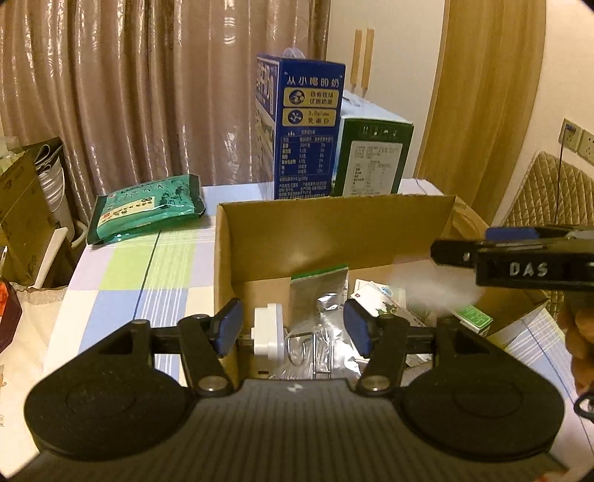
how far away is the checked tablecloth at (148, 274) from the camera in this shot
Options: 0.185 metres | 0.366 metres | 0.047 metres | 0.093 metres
0.366 metres
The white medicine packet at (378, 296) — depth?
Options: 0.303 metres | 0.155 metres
0.303 metres
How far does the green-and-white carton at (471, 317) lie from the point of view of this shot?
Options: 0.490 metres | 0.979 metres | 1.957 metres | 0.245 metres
0.245 metres
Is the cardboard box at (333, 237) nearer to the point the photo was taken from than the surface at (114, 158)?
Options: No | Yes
Yes
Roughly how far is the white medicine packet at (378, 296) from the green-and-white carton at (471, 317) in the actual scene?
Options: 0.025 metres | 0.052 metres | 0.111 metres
0.111 metres
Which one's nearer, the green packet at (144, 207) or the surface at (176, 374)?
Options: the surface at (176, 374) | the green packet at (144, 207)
the surface at (176, 374)
